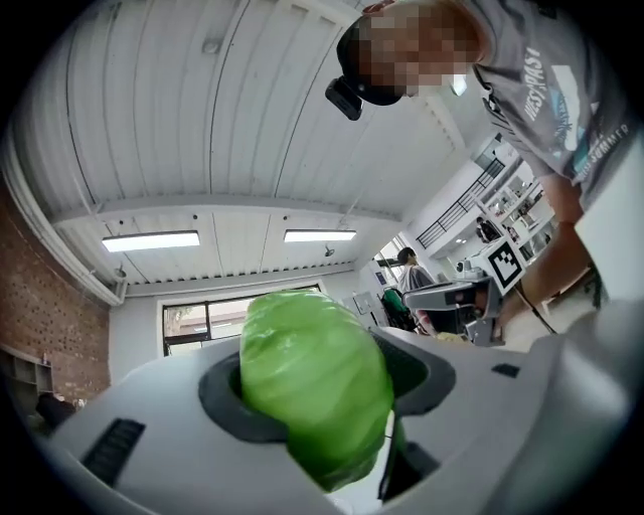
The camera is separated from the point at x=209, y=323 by 2.38 m.
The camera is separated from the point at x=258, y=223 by 1.99 m.
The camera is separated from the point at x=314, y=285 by 3.87 m.
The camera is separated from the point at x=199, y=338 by 2.15 m.
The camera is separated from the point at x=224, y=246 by 2.07 m.
